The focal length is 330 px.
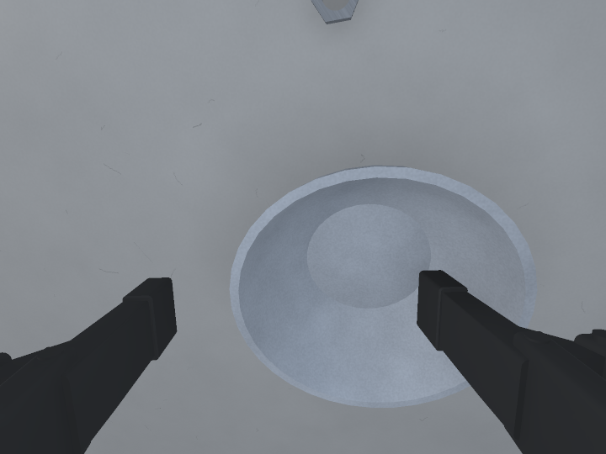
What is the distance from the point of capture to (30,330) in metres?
0.179

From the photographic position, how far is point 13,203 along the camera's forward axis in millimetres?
143

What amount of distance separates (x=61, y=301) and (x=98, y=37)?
0.128 metres

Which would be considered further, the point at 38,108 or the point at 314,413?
the point at 314,413

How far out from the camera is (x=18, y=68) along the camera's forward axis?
0.117 m

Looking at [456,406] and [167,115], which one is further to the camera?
[456,406]

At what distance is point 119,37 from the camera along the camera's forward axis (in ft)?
0.357

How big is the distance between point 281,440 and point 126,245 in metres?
0.147

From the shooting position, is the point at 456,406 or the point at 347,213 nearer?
the point at 347,213

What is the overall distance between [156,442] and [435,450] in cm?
17.3

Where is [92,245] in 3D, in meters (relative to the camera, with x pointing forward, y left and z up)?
(0.148, 0.095, -0.009)

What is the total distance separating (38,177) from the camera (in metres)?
0.136

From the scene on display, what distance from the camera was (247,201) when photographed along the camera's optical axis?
130 millimetres

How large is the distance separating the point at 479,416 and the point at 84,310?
8.26 inches

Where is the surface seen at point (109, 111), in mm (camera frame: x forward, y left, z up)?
(120, 71, 42)

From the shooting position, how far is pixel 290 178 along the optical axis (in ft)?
0.407

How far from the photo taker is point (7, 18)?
11.0 cm
